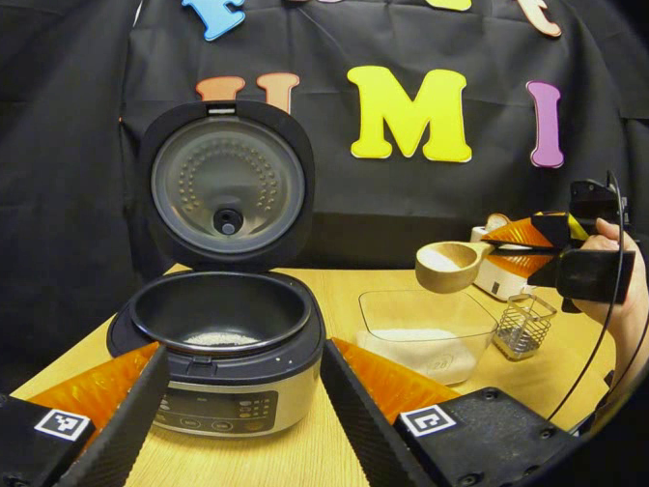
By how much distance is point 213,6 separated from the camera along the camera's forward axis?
0.657 metres

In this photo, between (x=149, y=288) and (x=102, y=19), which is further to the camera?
(x=102, y=19)

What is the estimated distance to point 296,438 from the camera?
0.268 metres

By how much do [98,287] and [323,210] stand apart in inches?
28.71

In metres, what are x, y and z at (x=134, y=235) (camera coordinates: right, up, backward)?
(-0.579, 0.021, -0.813)

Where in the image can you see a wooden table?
(308,448)

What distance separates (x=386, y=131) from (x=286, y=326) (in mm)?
628

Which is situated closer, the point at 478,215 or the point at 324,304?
the point at 324,304

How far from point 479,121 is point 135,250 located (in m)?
1.094

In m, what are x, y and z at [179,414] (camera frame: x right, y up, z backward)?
(-0.108, -0.167, -0.199)

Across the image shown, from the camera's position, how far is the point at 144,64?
68.5 centimetres

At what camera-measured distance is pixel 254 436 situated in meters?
0.233

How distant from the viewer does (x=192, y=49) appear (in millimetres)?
704

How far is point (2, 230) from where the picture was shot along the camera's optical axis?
1.462 ft

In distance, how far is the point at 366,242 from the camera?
2.726 ft

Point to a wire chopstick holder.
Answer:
(522,325)

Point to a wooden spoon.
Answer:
(448,265)

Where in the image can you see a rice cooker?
(220, 343)

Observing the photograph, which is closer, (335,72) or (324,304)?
(324,304)

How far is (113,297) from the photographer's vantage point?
796 millimetres

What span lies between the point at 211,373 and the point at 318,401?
19.6 centimetres
